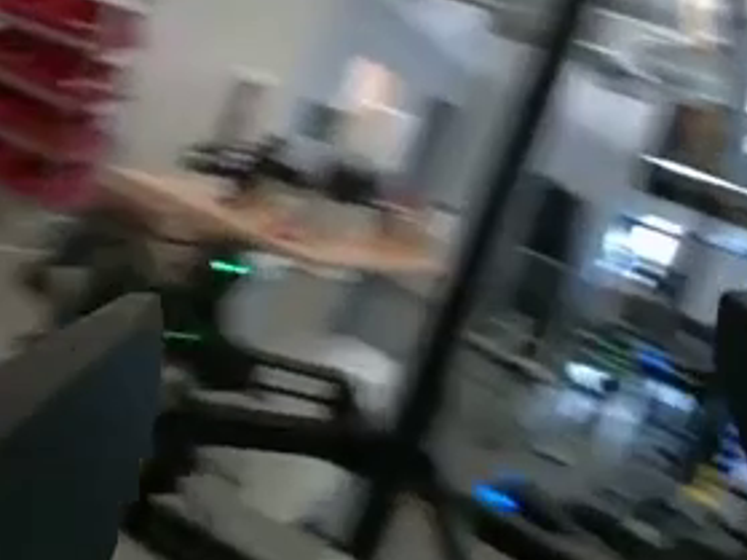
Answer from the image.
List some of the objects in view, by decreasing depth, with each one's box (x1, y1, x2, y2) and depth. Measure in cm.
- computer monitor: [597, 214, 685, 284], 487.1 cm
- wooden workbench: [102, 169, 442, 279], 238.8 cm

